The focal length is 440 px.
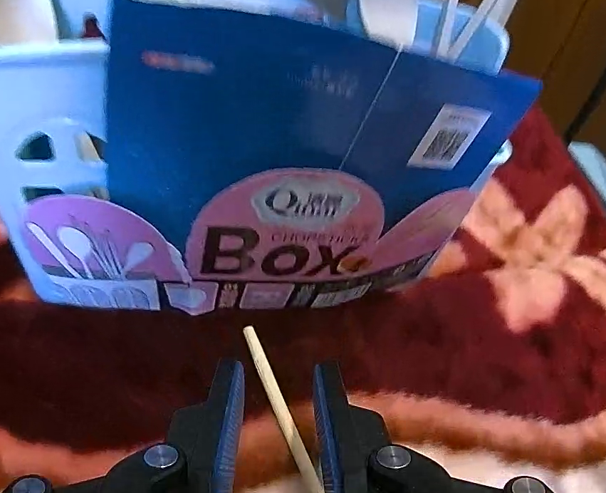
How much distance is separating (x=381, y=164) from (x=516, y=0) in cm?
132.5

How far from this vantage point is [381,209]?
136mm

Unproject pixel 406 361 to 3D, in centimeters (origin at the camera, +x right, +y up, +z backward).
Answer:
(4.3, -4.8, -17.6)

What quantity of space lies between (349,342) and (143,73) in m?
0.129

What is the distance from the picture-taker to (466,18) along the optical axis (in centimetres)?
16.0

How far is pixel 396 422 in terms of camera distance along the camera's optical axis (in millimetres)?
157

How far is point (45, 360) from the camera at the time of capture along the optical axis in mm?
138

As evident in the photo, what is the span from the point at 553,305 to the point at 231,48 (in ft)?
0.706

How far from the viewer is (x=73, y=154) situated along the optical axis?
10.4 cm

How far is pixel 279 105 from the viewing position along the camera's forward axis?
100 mm

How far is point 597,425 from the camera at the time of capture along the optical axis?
17.4cm

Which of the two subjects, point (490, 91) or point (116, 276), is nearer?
point (490, 91)

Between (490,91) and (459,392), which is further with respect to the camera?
(459,392)

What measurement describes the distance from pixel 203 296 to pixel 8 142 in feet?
0.287

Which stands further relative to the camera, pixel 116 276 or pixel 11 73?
pixel 116 276

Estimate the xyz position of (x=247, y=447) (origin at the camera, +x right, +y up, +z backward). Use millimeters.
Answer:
(-19, -69, -139)

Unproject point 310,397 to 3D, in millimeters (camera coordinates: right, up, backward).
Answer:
(3, -55, -156)

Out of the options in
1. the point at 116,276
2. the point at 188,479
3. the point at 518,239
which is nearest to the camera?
the point at 188,479

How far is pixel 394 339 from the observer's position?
181 millimetres

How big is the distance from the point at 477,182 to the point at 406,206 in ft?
0.108

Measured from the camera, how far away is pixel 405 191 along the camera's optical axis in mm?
136

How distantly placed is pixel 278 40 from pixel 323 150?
34mm

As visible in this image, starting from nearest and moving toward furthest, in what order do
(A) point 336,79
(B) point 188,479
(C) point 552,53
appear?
(B) point 188,479, (A) point 336,79, (C) point 552,53
